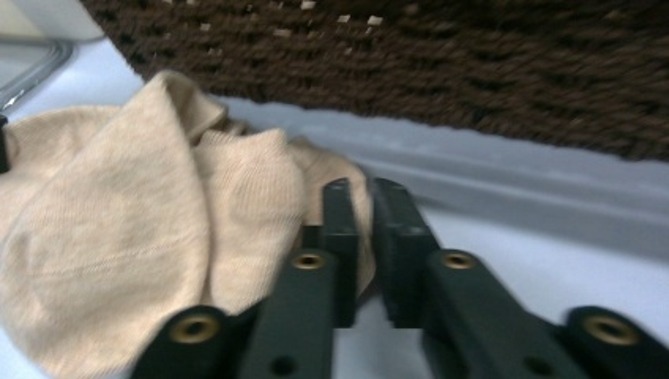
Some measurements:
Query: what depth is the surface at (448, 21) at
Result: approx. 4 inches
Query: Give me the range from the camera to the beige sock at pixel (142, 229).
Result: approx. 4 inches
Query: distance from camera to the surface at (71, 40)?
Result: approx. 10 inches
Query: Which is closer: the surface at (232, 120), the surface at (179, 277)?
Result: the surface at (179, 277)
Query: How far is the surface at (213, 182) from me, looking through this camera?
Result: approx. 4 inches
Query: What's the range from the camera to the surface at (351, 122)?
Result: approx. 6 inches
Query: Straight-line distance, the surface at (71, 40) to the beige sock at pixel (142, 229)?
Result: approx. 10 inches
